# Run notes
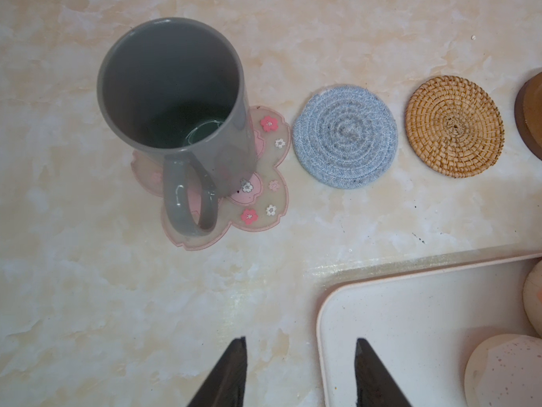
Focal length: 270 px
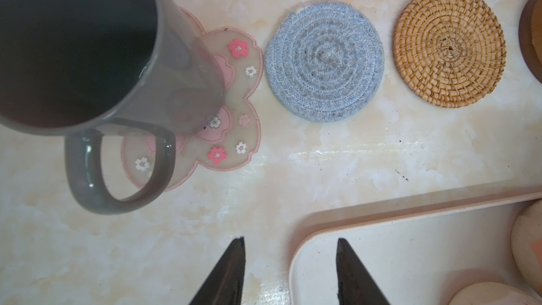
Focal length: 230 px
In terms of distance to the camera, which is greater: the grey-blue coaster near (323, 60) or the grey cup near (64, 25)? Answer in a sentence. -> The grey-blue coaster is the more distant one.
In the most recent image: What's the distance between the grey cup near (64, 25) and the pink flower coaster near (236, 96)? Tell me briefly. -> Approximately 11.4 cm.
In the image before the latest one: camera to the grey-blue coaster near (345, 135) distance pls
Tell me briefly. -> About 27.1 cm from the camera.
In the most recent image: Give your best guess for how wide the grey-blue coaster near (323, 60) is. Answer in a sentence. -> That'd be about 10.4 cm.
